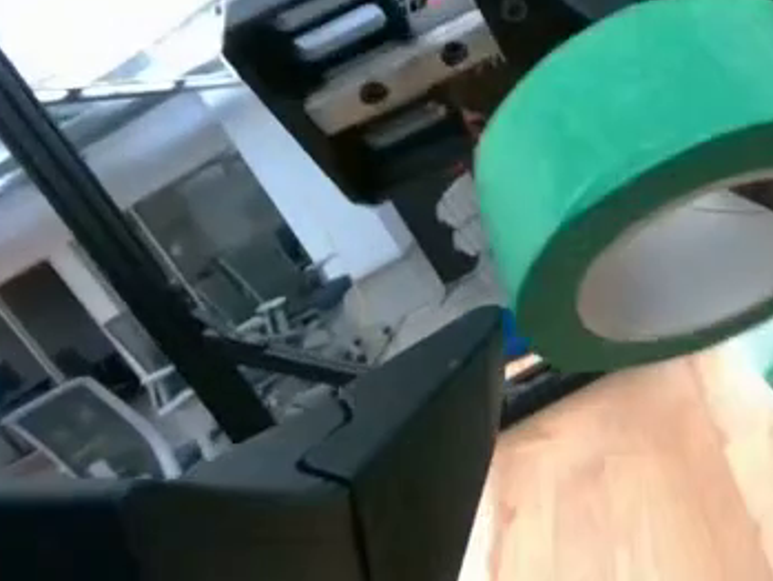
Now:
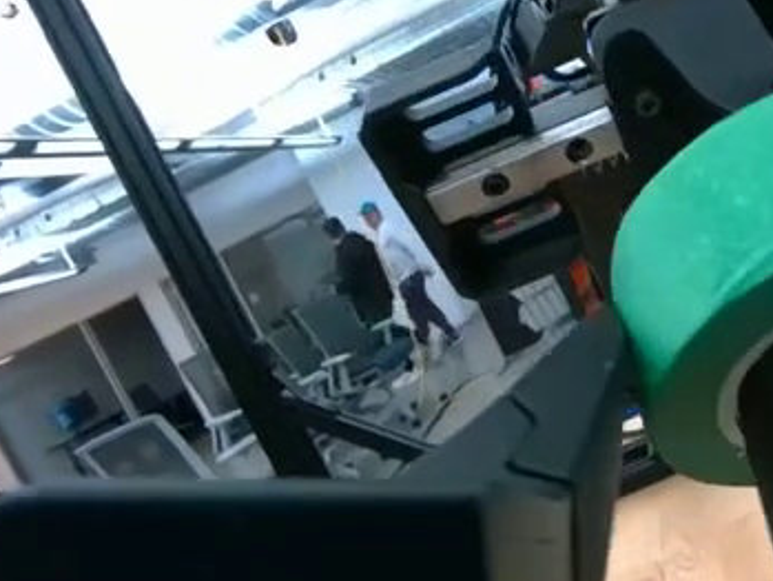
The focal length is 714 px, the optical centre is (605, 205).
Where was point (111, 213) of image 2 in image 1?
[2, 175]
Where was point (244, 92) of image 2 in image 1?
[134, 31]
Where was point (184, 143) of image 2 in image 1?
[73, 92]
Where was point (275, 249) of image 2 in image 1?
[193, 198]
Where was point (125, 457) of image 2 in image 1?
[59, 424]
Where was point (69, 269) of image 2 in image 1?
out of view
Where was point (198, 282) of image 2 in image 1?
[96, 229]
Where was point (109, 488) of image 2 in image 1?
on the gripper
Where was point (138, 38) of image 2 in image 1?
out of view
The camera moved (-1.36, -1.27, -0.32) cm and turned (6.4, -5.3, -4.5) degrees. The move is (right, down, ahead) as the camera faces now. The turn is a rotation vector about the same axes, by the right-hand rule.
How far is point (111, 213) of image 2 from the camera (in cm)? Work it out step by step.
In image 1: (2, 175)
Lens distortion: too large to triangulate
Depth by eye ~ 471.4 cm
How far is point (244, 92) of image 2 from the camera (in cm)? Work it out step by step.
In image 1: (134, 31)
Lens distortion: small
Corrected for the turn = (134, 31) rotated by (-6.4, 5.3, 4.5) degrees = (243, 89)
Disparity in y = 89 - 92 = -3 px, too small to triangulate
Depth by eye ~ 489.6 cm
